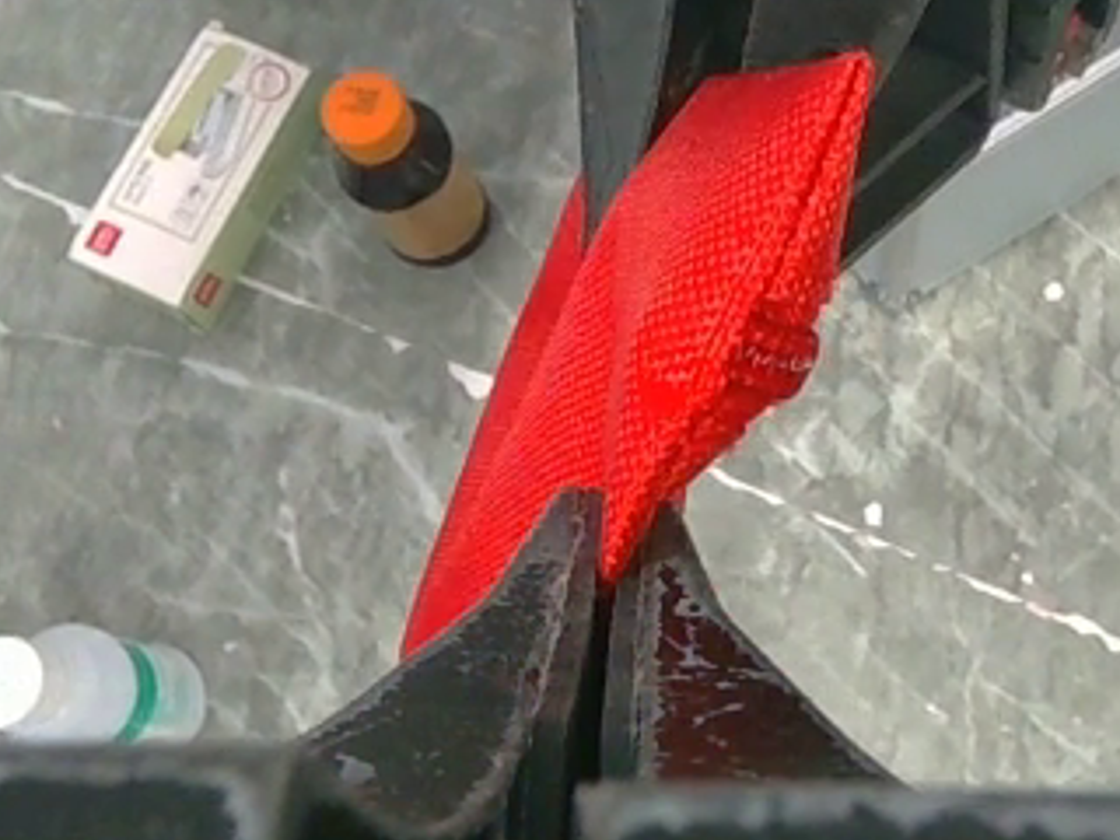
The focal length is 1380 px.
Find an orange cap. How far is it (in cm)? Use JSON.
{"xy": [369, 110], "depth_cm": 47.2}
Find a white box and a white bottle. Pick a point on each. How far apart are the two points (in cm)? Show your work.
White box: pixel (190, 180), depth: about 54.1 cm
White bottle: pixel (75, 684), depth: about 44.2 cm
Difference across the image: about 17.7 cm
Depth difference = 54.1 - 44.2 = 9.9 cm
Straight-line distance = sqrt(difference across the image^2 + depth difference^2) = sqrt(17.7^2 + 9.9^2) = 20.3 cm
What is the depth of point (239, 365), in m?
0.555
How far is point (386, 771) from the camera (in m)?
0.075
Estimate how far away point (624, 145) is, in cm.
18.2
